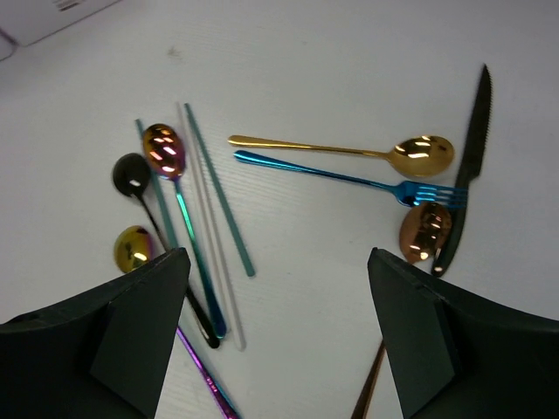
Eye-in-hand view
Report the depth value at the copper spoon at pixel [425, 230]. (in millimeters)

288 mm

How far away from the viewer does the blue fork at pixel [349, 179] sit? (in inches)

12.6 in

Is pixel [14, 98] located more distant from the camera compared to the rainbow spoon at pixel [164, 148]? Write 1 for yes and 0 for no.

1

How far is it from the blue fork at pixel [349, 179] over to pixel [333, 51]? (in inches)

5.4 in

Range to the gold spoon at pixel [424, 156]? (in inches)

11.8 in

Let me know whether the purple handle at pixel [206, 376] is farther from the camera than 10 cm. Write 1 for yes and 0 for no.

1

